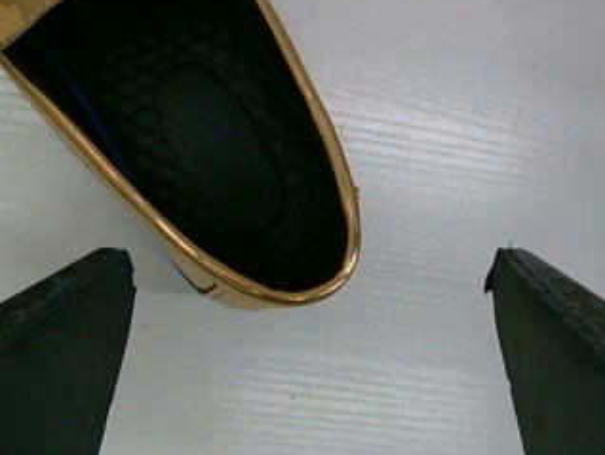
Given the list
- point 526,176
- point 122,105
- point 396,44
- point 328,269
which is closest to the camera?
point 328,269

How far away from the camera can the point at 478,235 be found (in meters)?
0.334

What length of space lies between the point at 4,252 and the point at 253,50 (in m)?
0.120

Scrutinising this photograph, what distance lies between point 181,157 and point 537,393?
177 millimetres

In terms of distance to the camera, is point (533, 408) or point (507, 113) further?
point (507, 113)

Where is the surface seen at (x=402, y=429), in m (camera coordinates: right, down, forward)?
(0.045, 0.089, 0.334)

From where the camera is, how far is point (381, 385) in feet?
1.080

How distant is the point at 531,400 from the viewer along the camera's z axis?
12.2cm

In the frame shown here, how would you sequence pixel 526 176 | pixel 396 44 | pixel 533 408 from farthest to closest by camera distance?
pixel 526 176
pixel 396 44
pixel 533 408

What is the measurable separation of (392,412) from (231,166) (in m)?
0.137

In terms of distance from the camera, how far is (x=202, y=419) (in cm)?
31.0

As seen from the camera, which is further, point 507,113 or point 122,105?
point 507,113

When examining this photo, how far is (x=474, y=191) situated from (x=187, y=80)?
0.459 feet

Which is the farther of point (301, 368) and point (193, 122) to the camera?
point (301, 368)

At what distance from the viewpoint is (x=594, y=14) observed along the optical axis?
338mm

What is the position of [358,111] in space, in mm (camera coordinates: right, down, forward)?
(24, -49, 314)

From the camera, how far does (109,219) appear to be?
0.957ft

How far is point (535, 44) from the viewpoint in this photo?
1.088ft

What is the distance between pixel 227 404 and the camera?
1.024 feet

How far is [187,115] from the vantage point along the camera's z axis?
267 mm

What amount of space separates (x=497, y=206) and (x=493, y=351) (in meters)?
0.067

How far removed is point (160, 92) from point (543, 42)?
178 mm

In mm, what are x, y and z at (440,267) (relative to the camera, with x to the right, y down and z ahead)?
(62, 18, 331)
